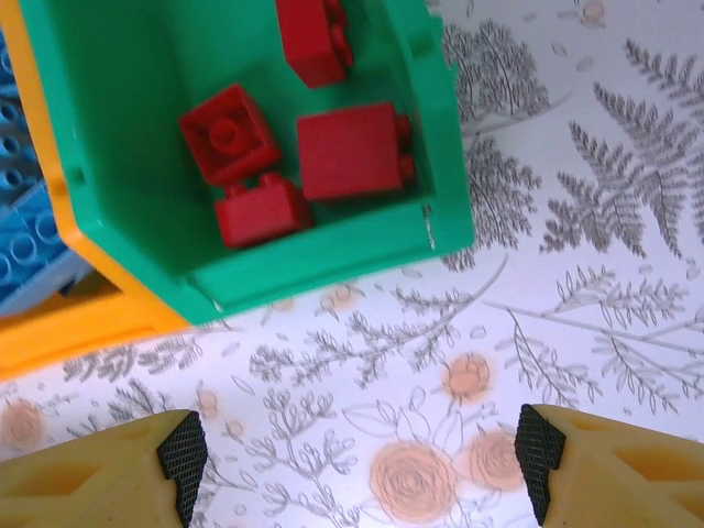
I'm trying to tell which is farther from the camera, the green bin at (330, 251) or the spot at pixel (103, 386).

The spot at pixel (103, 386)

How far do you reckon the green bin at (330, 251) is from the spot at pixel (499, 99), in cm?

About 10 cm

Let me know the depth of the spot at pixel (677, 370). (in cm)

About 17 cm

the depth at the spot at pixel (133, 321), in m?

About 0.18 m

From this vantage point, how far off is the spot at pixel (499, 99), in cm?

About 18 cm

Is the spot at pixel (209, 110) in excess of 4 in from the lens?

Yes

